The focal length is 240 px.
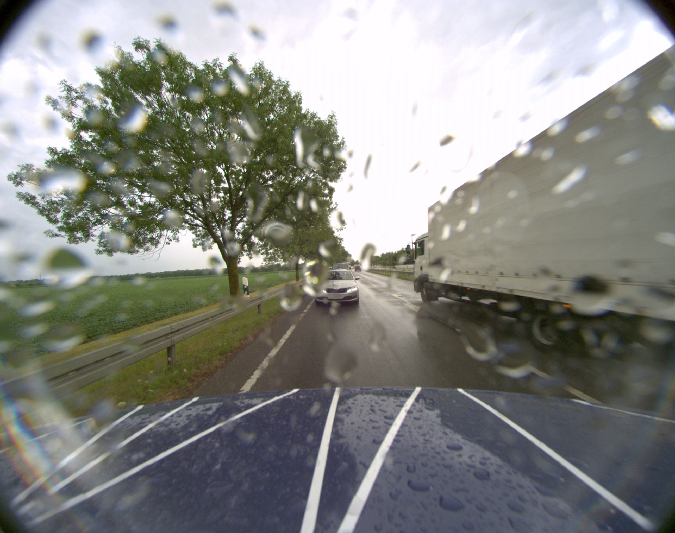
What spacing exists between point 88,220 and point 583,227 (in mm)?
14591

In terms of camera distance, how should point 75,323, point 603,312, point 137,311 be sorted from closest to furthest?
point 603,312 → point 75,323 → point 137,311

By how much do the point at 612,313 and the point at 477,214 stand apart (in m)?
3.02

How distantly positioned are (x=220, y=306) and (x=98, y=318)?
23.5 feet

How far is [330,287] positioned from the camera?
30.2ft

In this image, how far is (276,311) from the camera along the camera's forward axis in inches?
334

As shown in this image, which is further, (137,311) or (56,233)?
(137,311)

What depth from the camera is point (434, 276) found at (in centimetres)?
799

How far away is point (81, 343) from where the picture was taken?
10.4 m

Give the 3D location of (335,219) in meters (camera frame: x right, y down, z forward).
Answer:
(-0.62, -7.93, 37.78)

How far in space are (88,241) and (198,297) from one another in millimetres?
16086

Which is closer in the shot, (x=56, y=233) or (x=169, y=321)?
(x=56, y=233)

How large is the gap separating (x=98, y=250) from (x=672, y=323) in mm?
16000

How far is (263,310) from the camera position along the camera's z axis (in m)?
9.41

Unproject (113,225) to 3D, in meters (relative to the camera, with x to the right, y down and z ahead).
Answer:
(-9.04, -1.76, 9.52)

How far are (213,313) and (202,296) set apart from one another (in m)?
13.3

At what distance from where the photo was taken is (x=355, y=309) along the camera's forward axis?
9.13 m

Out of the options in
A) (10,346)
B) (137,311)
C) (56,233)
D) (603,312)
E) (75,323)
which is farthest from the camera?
(137,311)

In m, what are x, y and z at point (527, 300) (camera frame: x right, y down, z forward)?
(3.10, 0.51, 3.89)

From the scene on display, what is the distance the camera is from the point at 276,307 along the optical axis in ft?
30.8

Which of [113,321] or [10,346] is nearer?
[10,346]

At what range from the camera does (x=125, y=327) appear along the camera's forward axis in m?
13.0

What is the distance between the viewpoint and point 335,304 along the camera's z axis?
31.5 feet
